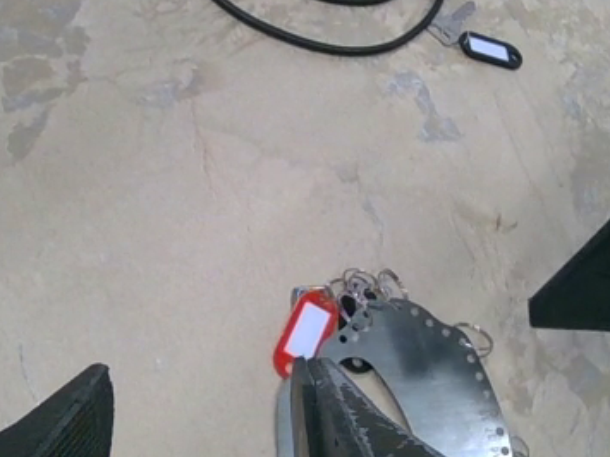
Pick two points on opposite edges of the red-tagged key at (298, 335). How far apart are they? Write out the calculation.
Actual size: about 4.5 cm
Edges: (273, 365), (329, 299)
Apparent size = sqrt((329 - 273)^2 + (365 - 299)^2) = 87 px
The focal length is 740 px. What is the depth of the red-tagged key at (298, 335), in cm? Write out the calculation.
Depth = focal length * actual size / apparent size = 740 * 4.5 / 87 = 38.3 cm
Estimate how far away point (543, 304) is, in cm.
30.7
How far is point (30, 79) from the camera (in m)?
0.388
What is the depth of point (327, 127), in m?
0.431
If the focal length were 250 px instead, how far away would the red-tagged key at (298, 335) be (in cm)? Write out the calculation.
Depth = focal length * actual size / apparent size = 250 * 4.5 / 87 = 12.9 cm
